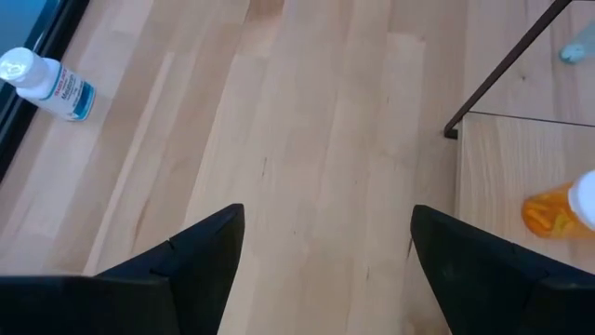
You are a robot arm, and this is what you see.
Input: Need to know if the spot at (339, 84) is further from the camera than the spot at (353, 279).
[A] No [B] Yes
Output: B
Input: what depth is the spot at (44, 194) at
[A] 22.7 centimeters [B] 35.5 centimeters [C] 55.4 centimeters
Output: B
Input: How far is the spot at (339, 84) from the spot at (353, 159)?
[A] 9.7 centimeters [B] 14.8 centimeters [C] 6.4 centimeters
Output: A
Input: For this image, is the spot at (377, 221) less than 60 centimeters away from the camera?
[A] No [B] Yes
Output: B
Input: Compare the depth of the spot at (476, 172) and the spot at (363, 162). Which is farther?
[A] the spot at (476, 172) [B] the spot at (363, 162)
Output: B
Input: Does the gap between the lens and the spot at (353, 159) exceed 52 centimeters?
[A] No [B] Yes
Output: A
